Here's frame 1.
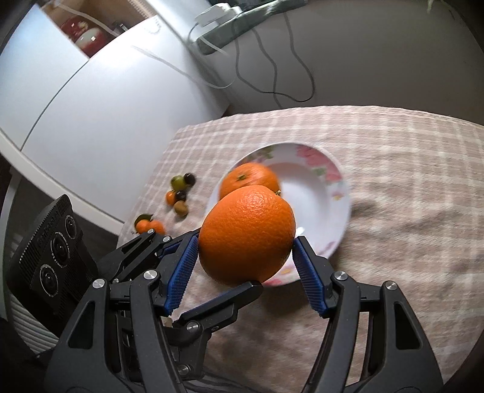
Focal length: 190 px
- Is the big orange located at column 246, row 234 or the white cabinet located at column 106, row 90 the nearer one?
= big orange
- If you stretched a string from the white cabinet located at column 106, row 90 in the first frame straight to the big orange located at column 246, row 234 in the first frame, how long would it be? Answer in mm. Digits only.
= 555
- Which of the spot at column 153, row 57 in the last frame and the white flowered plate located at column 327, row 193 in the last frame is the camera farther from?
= spot at column 153, row 57 in the last frame
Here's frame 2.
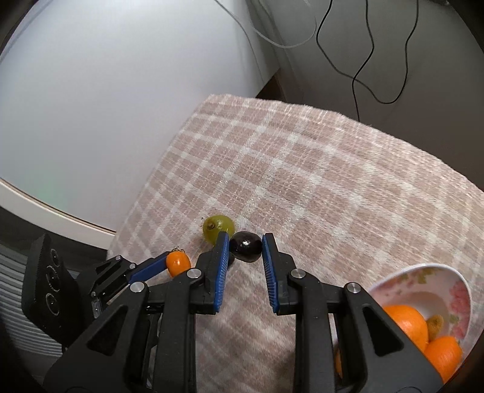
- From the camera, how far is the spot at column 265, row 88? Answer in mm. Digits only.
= 579
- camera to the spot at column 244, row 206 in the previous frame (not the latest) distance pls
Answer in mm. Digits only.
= 106
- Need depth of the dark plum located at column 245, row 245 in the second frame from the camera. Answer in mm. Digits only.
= 121
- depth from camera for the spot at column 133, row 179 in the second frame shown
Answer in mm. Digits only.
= 303
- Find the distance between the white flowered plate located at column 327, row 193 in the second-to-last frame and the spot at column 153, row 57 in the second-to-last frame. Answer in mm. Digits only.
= 640
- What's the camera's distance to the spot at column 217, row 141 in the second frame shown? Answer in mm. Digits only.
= 261
